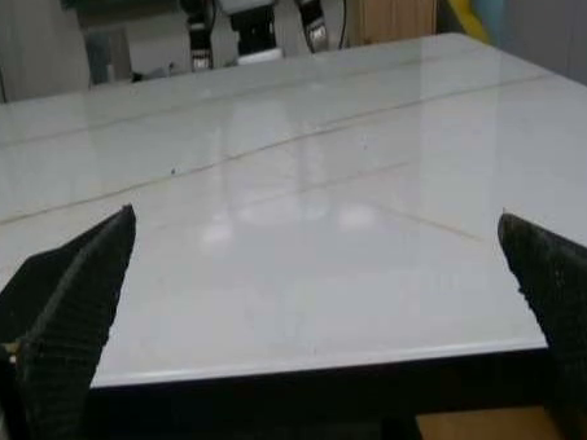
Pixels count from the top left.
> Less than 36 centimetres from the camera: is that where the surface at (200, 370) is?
yes
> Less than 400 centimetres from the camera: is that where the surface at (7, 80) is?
yes
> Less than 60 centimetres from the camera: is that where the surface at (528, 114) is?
yes
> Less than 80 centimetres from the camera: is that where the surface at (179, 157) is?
yes
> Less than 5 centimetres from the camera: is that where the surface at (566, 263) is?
no
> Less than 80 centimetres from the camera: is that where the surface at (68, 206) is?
yes
